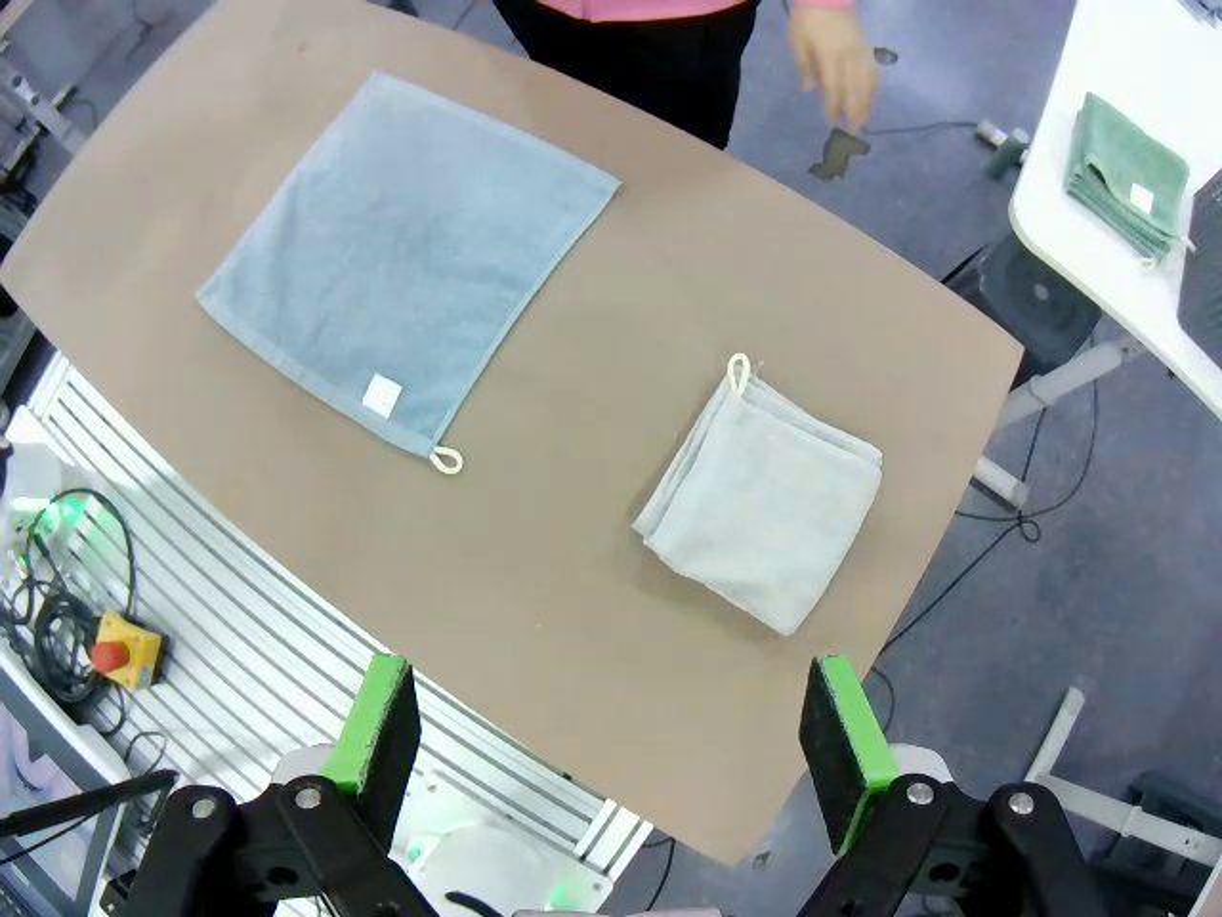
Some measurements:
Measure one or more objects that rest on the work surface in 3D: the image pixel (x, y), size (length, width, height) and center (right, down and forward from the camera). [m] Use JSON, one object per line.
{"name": "folded white cloth", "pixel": [762, 501], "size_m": [0.191, 0.172, 0.046], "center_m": [0.133, 0.033, 0.588]}

